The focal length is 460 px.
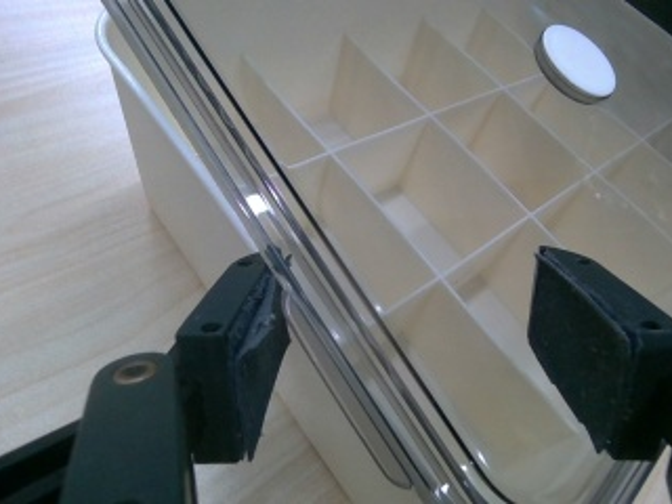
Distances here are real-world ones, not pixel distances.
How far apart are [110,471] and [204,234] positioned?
97 millimetres

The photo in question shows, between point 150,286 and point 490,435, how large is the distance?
142 mm

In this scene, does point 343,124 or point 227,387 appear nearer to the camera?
point 227,387

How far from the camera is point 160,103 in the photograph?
119 mm

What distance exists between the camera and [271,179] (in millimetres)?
91

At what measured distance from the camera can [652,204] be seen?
0.787 ft

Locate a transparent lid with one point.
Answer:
(465, 211)

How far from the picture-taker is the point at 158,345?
0.562ft

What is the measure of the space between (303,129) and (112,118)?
0.104 meters

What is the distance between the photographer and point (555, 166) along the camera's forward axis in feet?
0.726

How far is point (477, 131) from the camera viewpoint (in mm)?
246

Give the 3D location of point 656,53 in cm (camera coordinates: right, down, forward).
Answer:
(18.7, -11.6, 25.3)

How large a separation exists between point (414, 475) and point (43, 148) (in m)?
0.211

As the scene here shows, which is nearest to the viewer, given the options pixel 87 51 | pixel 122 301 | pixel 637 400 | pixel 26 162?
pixel 637 400

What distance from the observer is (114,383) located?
0.065 m

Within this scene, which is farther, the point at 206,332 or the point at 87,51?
the point at 87,51

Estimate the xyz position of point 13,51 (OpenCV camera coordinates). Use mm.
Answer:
(-158, -98, 233)

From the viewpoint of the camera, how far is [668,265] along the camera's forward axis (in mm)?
197
